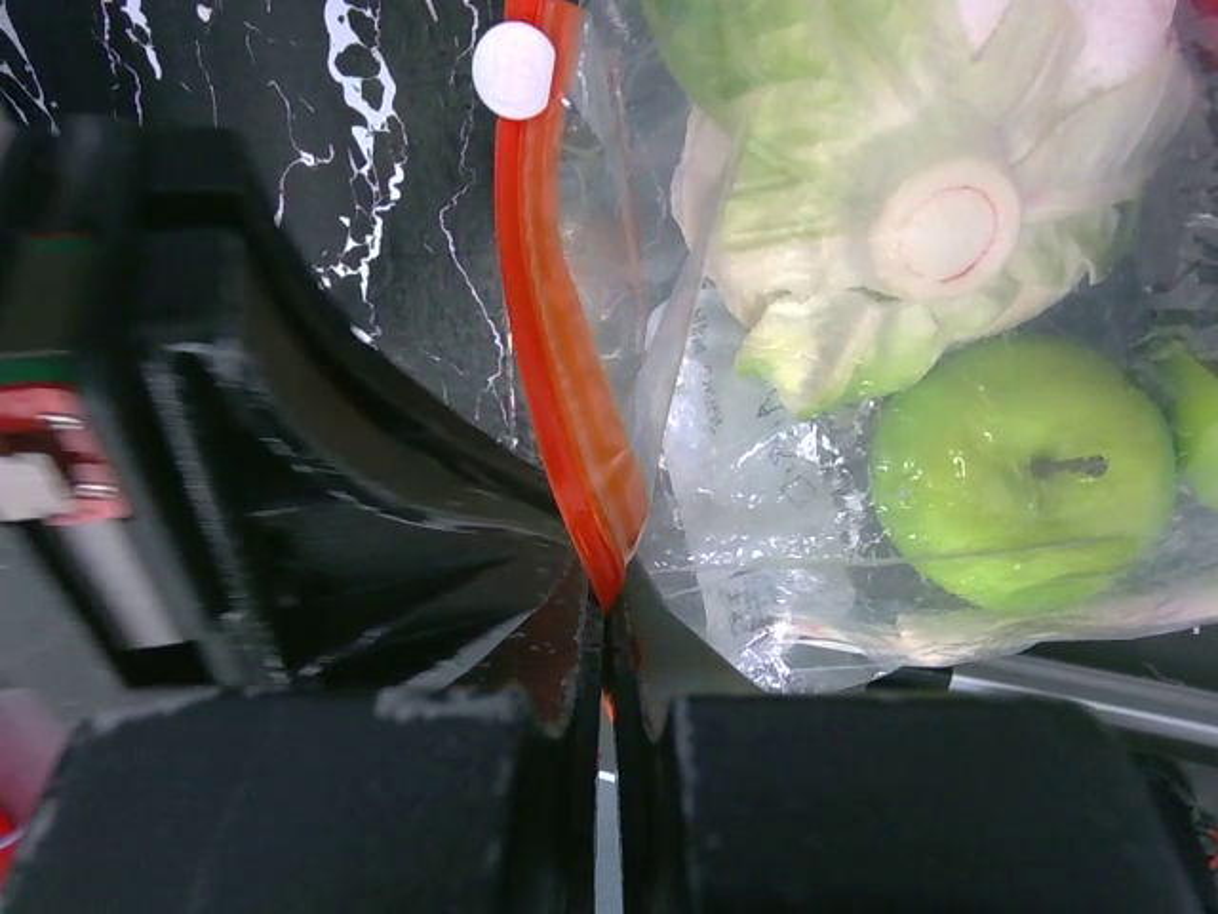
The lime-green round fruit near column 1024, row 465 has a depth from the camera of 204 millimeters.
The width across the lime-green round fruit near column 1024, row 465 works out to 76 millimeters.
